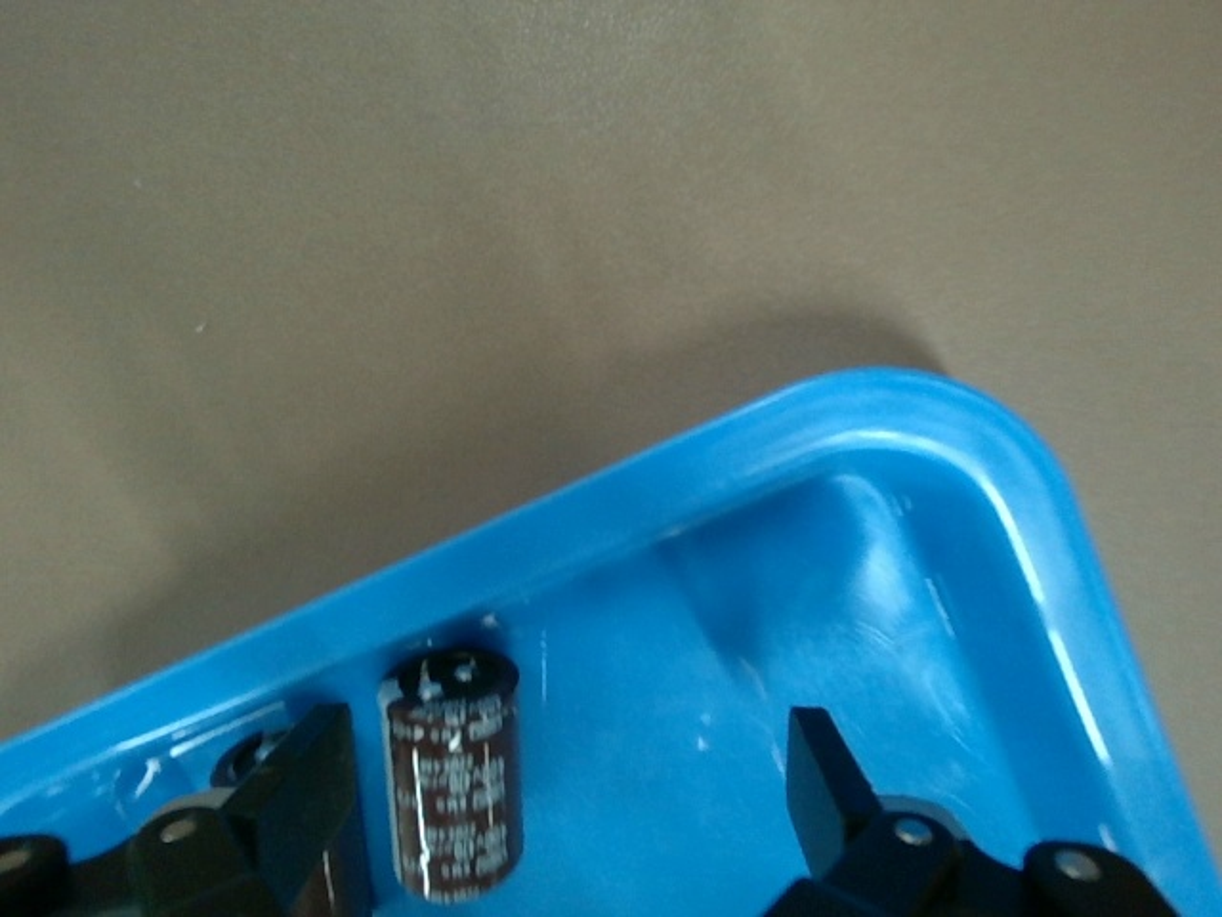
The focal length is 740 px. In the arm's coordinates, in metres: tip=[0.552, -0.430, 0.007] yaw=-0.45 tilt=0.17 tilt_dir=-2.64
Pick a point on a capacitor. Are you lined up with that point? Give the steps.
Capacitor: pixel (455, 795)
Going straight down, the gripper lands at: (577, 719)
Gap right in the picture ~ -0.021 m
Gap up in the picture ~ -0.001 m
Picture right, in the arm's axes = (cos(yaw), sin(yaw)) = (cos(-0.45), sin(-0.45)) = (0.900, -0.435)
Picture up, in the arm's axes = (-sin(yaw), cos(yaw)) = (0.435, 0.900)
Move = gap right * picture right + gap up * picture up = -0.021 * (0.900, -0.435) + (-0.001) * (0.435, 0.900) = (-0.019, 0.008) m
Goal = tip + move = (0.552, -0.430) + (-0.019, 0.008) = (0.533, -0.422) m
Length of the move = sqrt((-0.019)**2 + 0.008**2) = 0.021 m
Lined up (within 0.02 m)? 0.021 >= 0.02, so no
